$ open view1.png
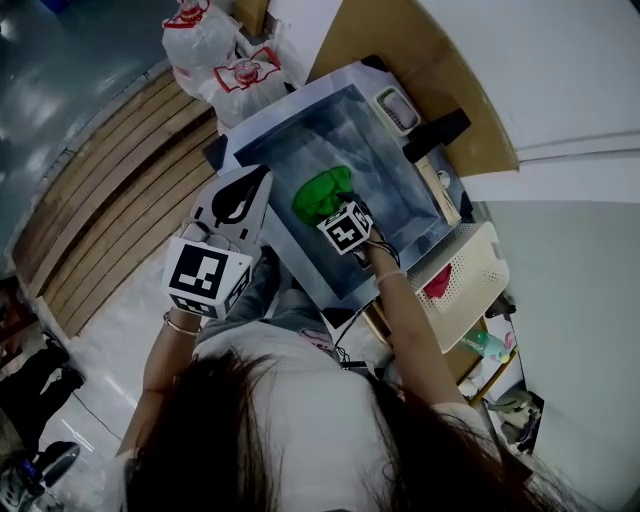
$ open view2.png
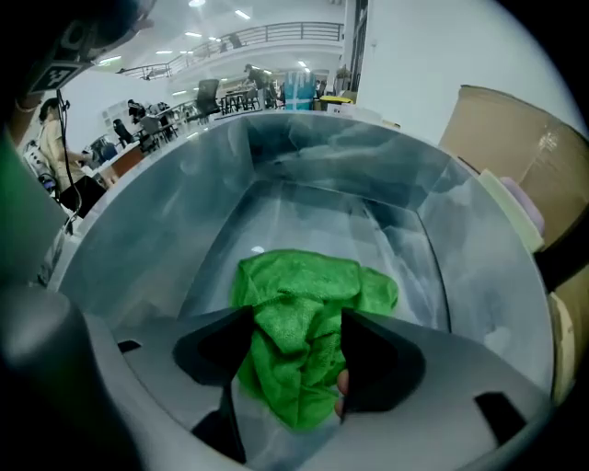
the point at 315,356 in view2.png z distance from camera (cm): 8.6
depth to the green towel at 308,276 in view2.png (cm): 13.3
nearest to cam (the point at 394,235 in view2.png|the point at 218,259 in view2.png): point at 218,259 in view2.png
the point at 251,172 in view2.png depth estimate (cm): 23.3
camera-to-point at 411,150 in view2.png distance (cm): 15.2
